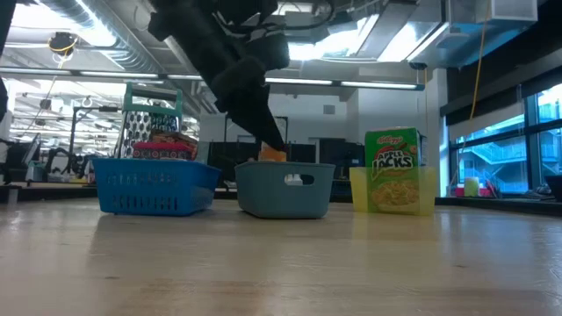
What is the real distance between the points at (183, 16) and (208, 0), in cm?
4.9
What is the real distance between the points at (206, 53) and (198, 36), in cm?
2.1
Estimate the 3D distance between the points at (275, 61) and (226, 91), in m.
0.116
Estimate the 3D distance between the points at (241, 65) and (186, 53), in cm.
11.4
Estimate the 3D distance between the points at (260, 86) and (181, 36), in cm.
11.4
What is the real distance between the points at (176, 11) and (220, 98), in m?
0.138
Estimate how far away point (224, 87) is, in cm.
27.2
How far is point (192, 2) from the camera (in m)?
0.333
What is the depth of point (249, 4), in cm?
34.3
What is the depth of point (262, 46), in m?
0.342
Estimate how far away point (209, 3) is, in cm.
36.6
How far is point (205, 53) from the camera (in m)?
0.334
